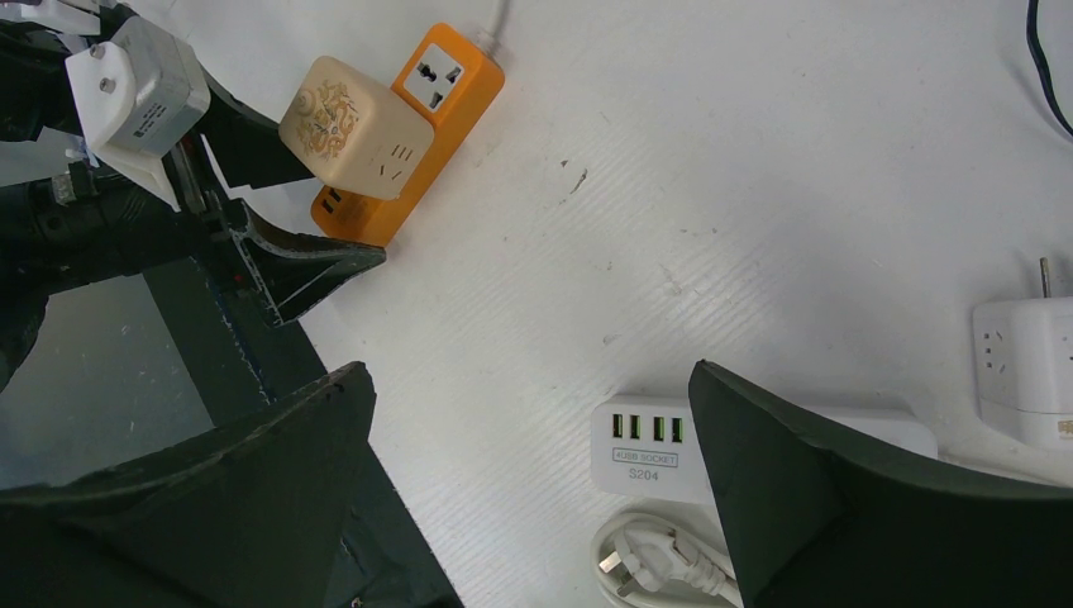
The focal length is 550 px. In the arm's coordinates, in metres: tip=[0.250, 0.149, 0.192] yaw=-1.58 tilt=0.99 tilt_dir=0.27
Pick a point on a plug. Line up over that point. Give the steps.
Plug: pixel (356, 133)
Where the gripper would land: (656, 353)
Error right in the image ≈ -0.136 m
Error up in the image ≈ 0.115 m
Image right, in the arm's axes = (cos(yaw), sin(yaw)) = (cos(-1.58), sin(-1.58)) = (-0.009, -1.000)
Image up, in the arm's axes = (-sin(yaw), cos(yaw)) = (1.000, -0.009)
Move = error right × image right + error up × image up = -0.136 × (-0.009, -1.000) + 0.115 × (1.000, -0.009) = (0.116, 0.135) m
Goal = tip + move = (0.250, 0.149) + (0.116, 0.135) = (0.366, 0.284) m
Length of the move = √(0.116² + 0.135²) = 0.178 m
Already lined up (within 0.02 m)? 0.178 ≥ 0.02, so no
